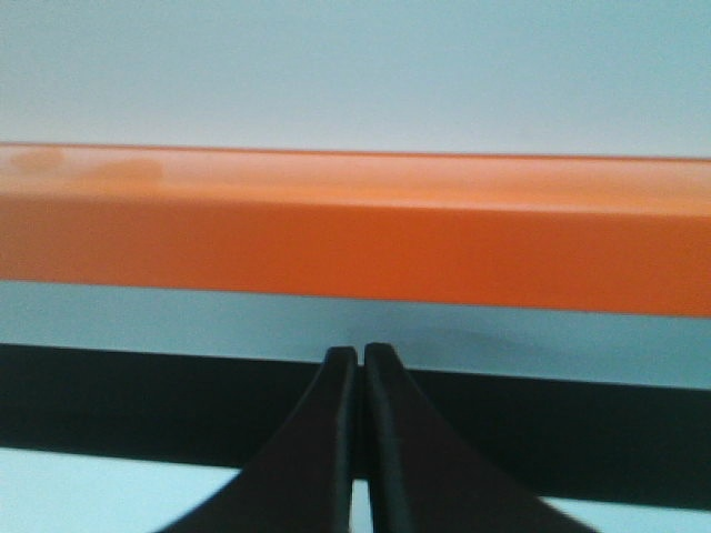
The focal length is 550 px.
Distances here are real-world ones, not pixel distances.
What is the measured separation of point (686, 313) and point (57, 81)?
136 mm

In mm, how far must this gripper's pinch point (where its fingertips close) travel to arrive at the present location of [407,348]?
33

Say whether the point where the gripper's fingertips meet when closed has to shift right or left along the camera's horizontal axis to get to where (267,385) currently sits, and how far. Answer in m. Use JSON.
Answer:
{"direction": "left", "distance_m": 0.025}

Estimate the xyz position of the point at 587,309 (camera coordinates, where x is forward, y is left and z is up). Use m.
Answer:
(0.103, -0.043, -0.011)

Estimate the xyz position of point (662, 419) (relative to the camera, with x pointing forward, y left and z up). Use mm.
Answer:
(149, -83, -46)

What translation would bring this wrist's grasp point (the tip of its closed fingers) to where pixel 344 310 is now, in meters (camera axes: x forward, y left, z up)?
(0.024, 0.002, 0.014)

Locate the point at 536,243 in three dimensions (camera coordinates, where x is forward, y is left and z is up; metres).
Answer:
(0.099, -0.033, 0.001)

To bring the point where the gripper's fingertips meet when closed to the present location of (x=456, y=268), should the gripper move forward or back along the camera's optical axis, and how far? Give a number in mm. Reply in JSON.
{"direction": "back", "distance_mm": 18}

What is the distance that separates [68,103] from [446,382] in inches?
4.61

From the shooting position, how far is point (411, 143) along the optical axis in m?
0.116

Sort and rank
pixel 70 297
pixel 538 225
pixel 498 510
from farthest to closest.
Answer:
pixel 70 297
pixel 538 225
pixel 498 510

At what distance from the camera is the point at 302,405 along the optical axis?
90mm

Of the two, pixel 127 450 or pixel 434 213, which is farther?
pixel 127 450

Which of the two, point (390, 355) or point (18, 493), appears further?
point (18, 493)

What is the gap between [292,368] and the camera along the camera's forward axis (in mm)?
158

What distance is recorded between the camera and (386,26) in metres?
0.108

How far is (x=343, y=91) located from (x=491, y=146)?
33mm

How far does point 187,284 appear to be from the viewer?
0.110 meters

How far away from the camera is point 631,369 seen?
146 millimetres

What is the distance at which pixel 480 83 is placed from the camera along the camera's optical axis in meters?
0.109

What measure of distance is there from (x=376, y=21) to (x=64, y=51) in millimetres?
68

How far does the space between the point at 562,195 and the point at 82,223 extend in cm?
9.1

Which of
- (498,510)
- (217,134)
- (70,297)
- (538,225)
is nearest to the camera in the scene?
(498,510)

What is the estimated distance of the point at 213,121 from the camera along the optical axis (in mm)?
122

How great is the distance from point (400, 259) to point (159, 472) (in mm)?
114

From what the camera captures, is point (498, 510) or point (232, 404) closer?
point (498, 510)

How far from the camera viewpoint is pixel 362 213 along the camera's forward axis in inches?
4.02
